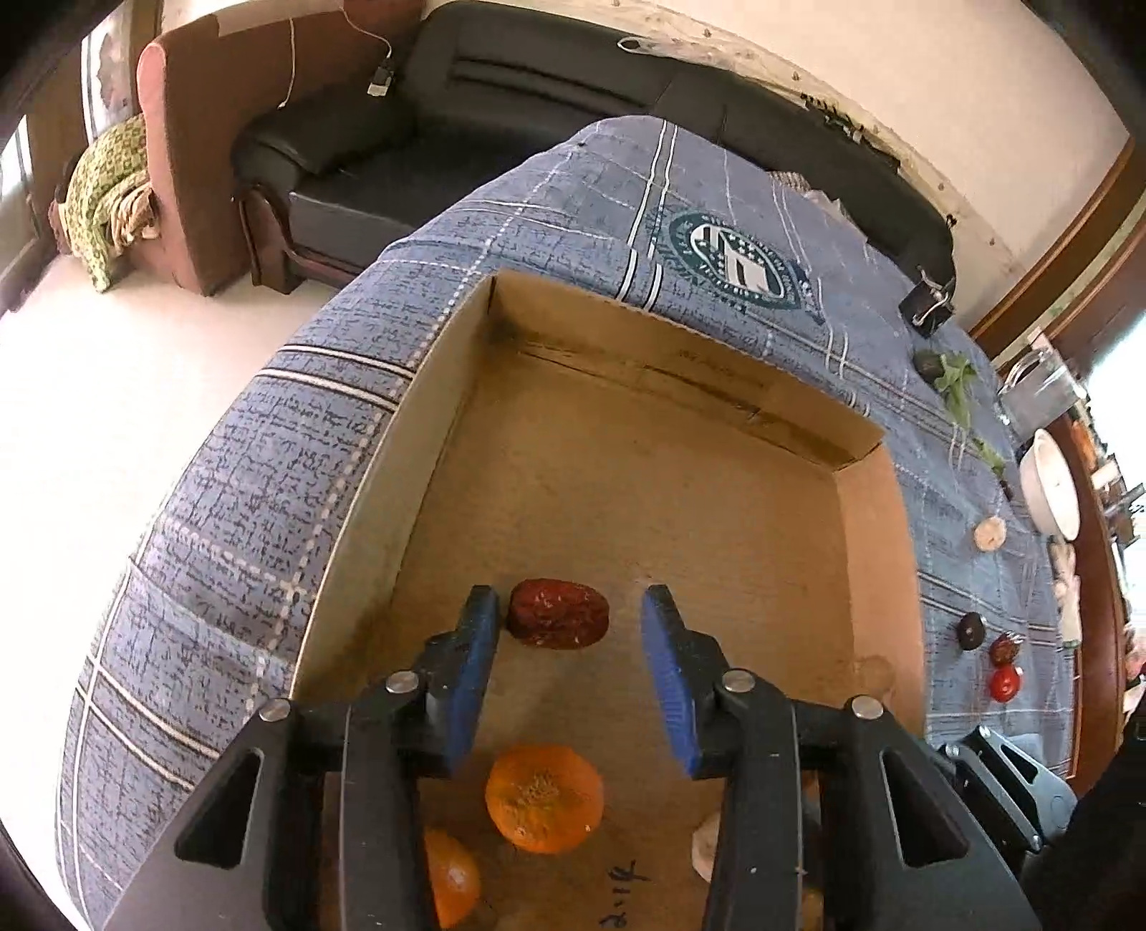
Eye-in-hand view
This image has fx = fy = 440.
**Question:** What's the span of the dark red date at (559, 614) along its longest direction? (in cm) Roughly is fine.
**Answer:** 3 cm.

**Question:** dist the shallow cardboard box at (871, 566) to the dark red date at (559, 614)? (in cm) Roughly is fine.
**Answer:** 15 cm.

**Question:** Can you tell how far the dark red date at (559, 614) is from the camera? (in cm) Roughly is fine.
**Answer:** 12 cm.

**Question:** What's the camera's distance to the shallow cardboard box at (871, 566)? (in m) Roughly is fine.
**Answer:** 0.17 m.

